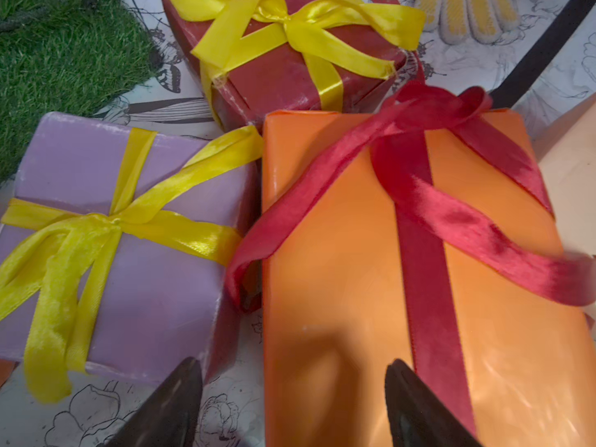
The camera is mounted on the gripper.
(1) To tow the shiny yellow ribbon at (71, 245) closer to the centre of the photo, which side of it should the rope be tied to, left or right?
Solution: Right.
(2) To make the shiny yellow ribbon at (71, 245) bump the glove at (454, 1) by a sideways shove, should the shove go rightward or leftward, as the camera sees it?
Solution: Rightward.
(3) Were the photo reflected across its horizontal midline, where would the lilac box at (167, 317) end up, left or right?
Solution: Left.
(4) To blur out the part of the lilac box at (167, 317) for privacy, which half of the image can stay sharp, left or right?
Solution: Right.
